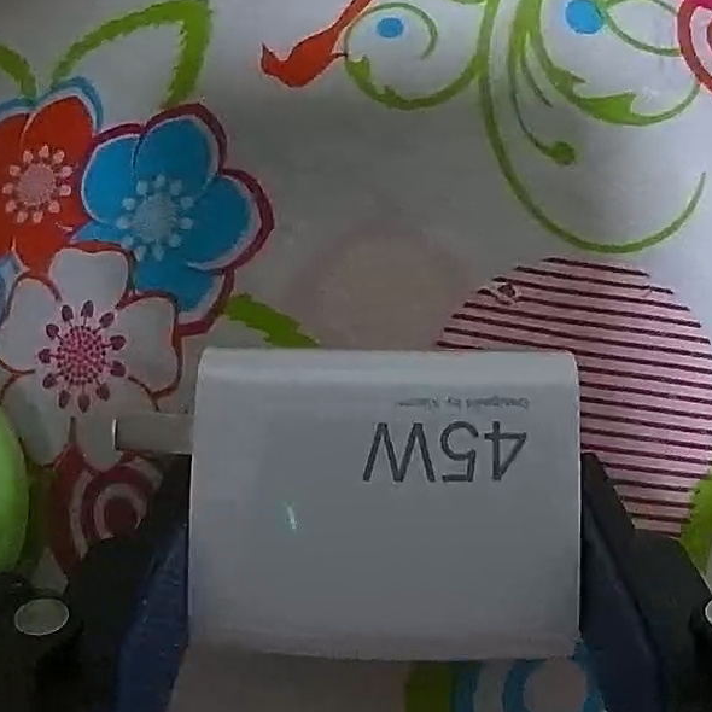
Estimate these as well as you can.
Q: width of the white charger?
A: 0.054 m
Q: Please tell me the depth of the white charger as seen from the camera.
A: 0.099 m
